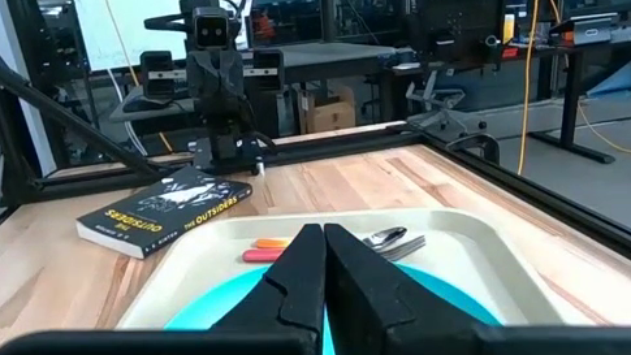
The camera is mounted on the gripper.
Prompt: distance from camera to the surface at [497, 199]?
Response: approx. 0.56 m

Prompt: How far back from the lens is the surface at [216, 69]?
Response: approx. 0.56 m

Prompt: Let me know the depth of the surface at [557, 120].
Response: approx. 3.70 m

Prompt: Could you estimate how far the surface at [70, 56] is from the camera?
Response: approx. 3.27 m

Prompt: Taking the surface at [595, 138] as the closer one, how much farther is the surface at [595, 86]?
Response: approx. 1.17 m

Prompt: So how far away from us is the surface at [561, 315] in this picture?
Response: approx. 0.32 m

Prompt: distance the surface at [216, 69] and the surface at [561, 315]
Response: approx. 0.47 m

Prompt: distance the surface at [595, 86] and the surface at [497, 199]
Response: approx. 4.84 m

